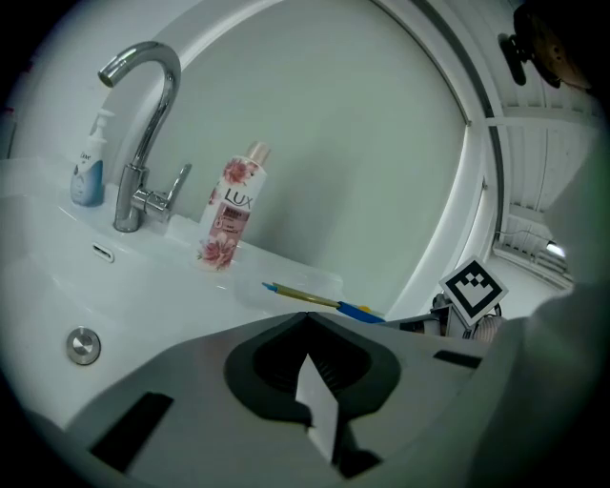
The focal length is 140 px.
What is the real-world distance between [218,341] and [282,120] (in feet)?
1.611

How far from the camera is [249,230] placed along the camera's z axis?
0.402 meters

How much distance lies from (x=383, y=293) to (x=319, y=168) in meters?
0.733

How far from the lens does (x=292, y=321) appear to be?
0.090m

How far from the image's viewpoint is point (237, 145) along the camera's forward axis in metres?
0.322

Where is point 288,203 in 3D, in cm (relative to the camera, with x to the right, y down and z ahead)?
(-5.0, -12.3, 41.8)

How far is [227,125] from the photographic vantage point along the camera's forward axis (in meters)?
0.293

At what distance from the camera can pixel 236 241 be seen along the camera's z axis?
0.726ft

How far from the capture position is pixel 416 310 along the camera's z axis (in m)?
0.785

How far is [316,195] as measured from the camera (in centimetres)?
43.9

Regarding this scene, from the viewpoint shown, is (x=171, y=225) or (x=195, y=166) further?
(x=195, y=166)

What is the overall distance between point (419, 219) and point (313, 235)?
63.9cm

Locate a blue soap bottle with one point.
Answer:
(87, 172)

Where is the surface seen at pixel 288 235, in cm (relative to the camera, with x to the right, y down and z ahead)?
(-5.3, -2.8, 45.0)

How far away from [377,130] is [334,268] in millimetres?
570

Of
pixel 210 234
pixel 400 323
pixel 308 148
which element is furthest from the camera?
pixel 308 148

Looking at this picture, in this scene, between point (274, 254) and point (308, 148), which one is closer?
point (274, 254)

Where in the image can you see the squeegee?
[329, 304]

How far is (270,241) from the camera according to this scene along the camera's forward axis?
0.434m
